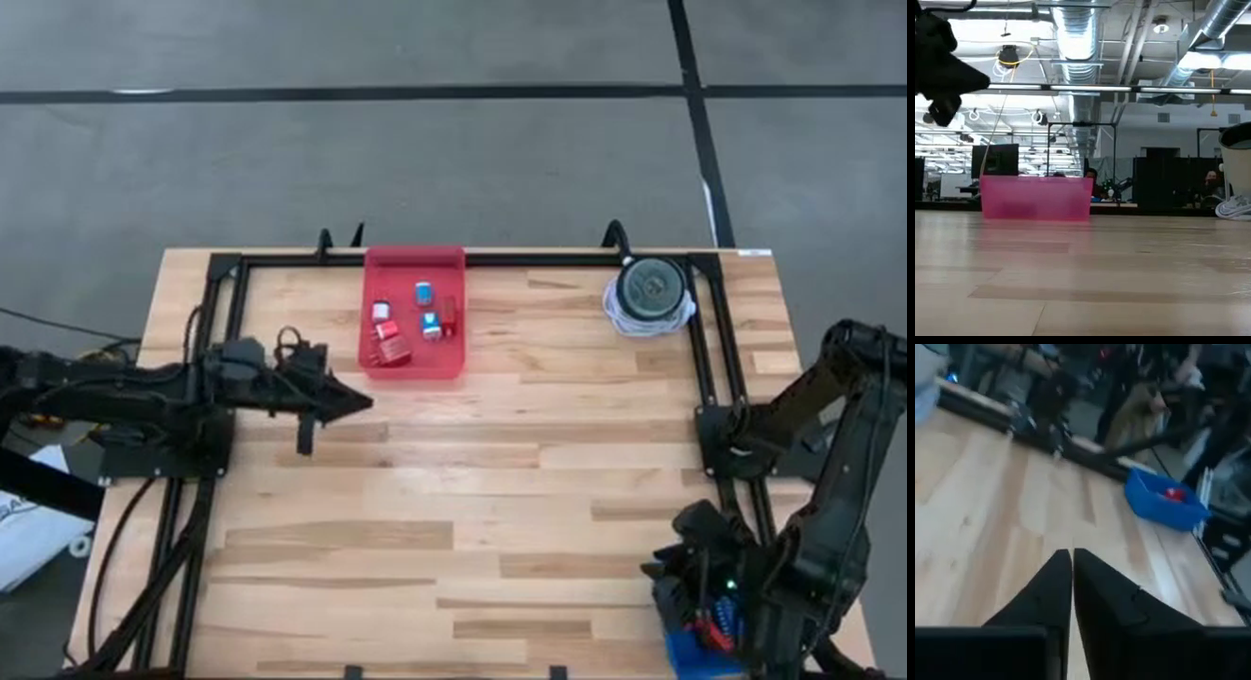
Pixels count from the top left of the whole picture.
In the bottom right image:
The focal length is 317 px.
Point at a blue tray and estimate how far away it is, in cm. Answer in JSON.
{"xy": [1167, 500], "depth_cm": 58.2}
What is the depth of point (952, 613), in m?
0.28
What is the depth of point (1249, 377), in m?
0.45
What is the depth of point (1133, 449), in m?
0.69
